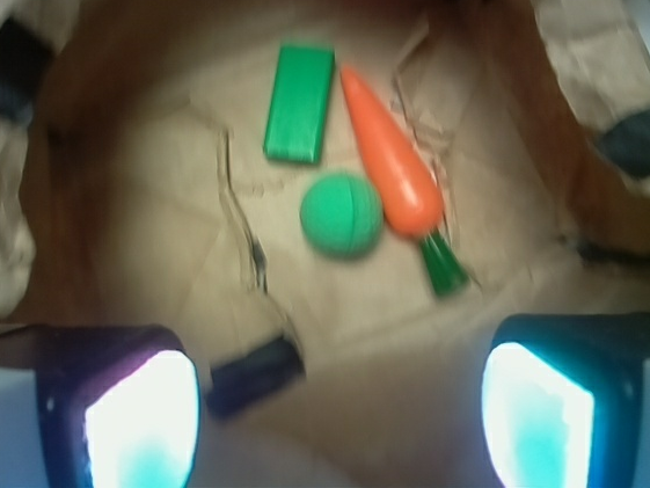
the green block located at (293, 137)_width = 30 mm
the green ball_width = 39 mm
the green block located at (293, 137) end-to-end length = 63 mm
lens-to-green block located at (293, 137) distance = 196 mm
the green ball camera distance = 174 mm
